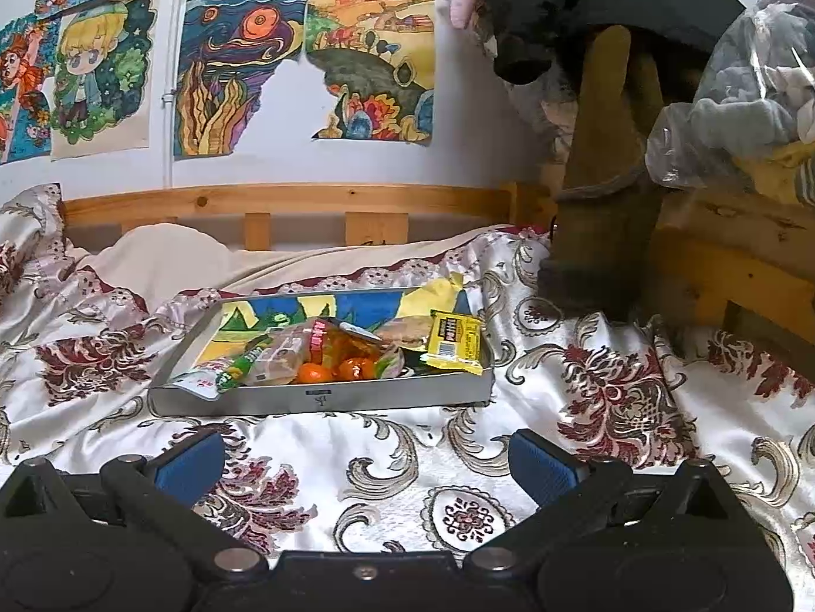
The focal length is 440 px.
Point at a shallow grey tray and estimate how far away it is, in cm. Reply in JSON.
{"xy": [338, 400], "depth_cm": 40.1}
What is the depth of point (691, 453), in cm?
27.0
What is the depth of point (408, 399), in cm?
40.2
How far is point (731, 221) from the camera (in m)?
0.349
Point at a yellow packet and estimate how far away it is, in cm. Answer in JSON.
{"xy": [455, 344], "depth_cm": 41.3}
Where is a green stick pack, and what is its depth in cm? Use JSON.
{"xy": [247, 365], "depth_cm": 41.7}
